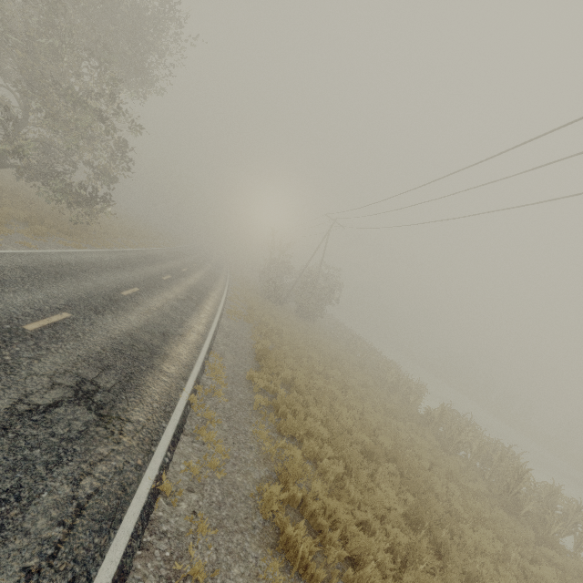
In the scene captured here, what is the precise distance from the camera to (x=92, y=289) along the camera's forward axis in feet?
33.1

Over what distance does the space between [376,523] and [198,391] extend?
5.16m

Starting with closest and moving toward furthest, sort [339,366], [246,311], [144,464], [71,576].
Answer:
[71,576]
[144,464]
[339,366]
[246,311]

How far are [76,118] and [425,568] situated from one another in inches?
785

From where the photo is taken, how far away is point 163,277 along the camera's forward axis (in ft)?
56.0

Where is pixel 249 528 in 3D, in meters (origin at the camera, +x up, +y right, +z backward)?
(-3.90, -0.70, -4.79)

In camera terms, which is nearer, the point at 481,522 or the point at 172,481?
the point at 172,481

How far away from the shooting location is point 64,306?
26.1ft

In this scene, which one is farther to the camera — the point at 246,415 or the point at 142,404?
the point at 246,415

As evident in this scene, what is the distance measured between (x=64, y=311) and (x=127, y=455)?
4.94 meters

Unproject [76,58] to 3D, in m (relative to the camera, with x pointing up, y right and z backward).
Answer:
(9.43, -8.73, -11.81)

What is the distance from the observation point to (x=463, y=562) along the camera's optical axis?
6.42 m

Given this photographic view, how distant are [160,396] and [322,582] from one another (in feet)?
14.8

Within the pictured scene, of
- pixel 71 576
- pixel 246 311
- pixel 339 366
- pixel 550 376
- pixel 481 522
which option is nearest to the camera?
pixel 71 576

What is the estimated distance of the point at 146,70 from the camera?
655 inches

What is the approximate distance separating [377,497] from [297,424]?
253 centimetres

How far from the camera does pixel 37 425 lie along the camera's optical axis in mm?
4305

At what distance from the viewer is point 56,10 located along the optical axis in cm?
1120

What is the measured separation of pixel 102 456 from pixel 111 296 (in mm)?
7235

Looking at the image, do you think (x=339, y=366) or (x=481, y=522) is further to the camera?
(x=339, y=366)

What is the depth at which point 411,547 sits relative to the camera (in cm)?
615

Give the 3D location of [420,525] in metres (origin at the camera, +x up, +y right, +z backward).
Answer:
(-5.37, 2.96, -6.70)

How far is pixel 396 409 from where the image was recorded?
49.2ft
